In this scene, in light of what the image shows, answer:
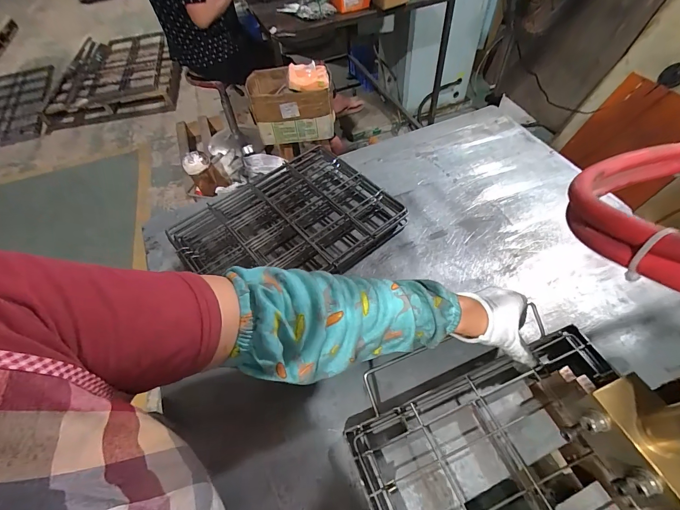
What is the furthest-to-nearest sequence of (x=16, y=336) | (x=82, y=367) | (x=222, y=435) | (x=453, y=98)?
(x=453, y=98), (x=222, y=435), (x=82, y=367), (x=16, y=336)

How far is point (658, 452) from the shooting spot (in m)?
0.274

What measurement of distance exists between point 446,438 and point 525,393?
0.374ft

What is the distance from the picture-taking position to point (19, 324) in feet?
0.546

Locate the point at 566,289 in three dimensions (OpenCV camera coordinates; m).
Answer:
(0.336, 0.051, 0.490)

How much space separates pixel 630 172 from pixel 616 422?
0.241 m

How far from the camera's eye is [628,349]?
0.436 meters

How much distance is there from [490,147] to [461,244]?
0.277 meters

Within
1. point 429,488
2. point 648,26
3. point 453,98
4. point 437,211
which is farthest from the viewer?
point 453,98

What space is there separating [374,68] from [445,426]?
2680mm

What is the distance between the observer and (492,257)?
52.8cm

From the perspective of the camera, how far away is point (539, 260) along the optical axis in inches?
20.39

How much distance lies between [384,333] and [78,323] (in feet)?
0.838

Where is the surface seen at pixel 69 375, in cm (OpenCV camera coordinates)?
(-14.8, 6.6, 18.2)

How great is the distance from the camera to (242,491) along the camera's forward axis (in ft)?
1.193

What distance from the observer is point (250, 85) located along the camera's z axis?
3.888 feet

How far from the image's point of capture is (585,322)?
463 mm

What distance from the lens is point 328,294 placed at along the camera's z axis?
0.322 metres

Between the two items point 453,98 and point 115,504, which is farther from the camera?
point 453,98

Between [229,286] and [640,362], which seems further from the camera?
[640,362]

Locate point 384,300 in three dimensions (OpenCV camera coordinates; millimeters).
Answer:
(45, 47, 339)

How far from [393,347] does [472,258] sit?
0.239 meters

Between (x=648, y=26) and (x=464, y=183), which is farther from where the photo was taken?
(x=648, y=26)
